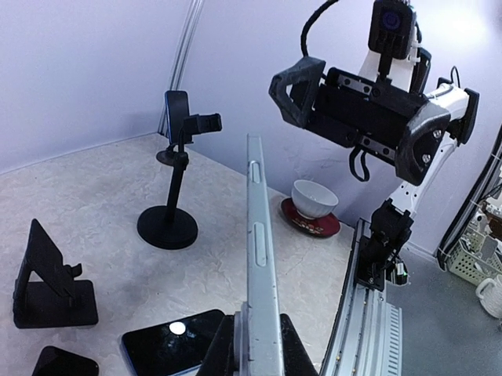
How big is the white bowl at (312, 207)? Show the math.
True size ≈ 10.7 cm
Edges: (292, 190), (332, 210)
Size in pixels = √((332 − 292)² + (210 − 190)²) = 45 px
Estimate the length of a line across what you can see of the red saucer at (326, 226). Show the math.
True size ≈ 15.0 cm
Edges: (282, 210), (339, 230)
Size in pixels = √((339 − 282)² + (230 − 210)²) = 60 px
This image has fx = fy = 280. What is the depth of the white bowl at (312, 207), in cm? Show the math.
Depth = focal length × true size ÷ size in pixels = 280 × 10.7 ÷ 45 = 66.6 cm
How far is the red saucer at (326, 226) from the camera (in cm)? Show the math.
Depth = focal length × true size ÷ size in pixels = 280 × 15.0 ÷ 60 = 70.0 cm
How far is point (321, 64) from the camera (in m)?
0.219
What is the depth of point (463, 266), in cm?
61.8
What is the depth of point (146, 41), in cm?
69.5
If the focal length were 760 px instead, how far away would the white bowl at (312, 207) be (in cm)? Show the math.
Depth = focal length × true size ÷ size in pixels = 760 × 10.7 ÷ 45 = 180.7 cm
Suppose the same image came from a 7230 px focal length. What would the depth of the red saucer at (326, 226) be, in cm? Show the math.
Depth = focal length × true size ÷ size in pixels = 7230 × 15.0 ÷ 60 = 1807.5 cm
